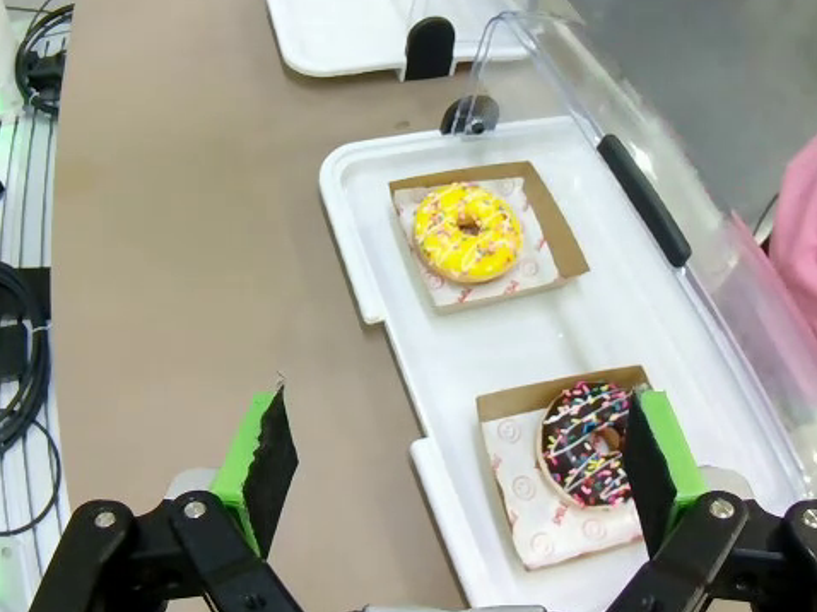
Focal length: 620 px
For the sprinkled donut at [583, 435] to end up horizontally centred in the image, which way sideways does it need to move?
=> left
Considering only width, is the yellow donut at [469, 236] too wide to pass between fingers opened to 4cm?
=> yes
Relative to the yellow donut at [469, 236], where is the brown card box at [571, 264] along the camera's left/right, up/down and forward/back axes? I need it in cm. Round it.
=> right 9cm / down 2cm / forward 1cm
